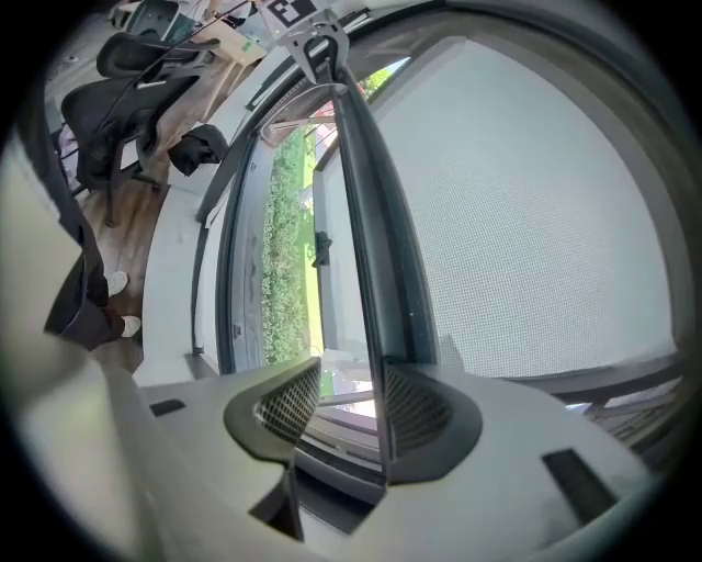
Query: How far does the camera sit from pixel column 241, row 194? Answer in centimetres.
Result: About 37.9cm
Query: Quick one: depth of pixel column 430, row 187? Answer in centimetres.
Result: About 29.3cm
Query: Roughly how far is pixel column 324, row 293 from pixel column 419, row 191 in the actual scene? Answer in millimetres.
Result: About 405mm
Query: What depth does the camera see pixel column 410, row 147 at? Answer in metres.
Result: About 0.322m
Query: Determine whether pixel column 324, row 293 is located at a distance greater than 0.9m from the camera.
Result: No
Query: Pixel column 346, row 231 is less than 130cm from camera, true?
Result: Yes
